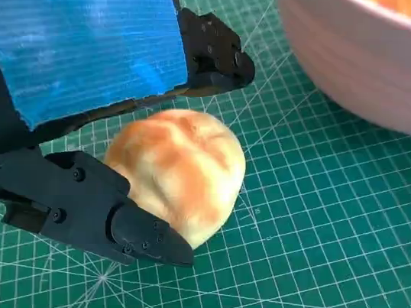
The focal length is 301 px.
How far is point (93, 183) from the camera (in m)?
0.084
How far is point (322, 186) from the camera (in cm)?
17.1
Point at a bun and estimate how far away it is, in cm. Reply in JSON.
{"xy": [176, 171], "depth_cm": 13.2}
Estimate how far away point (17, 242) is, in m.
0.172
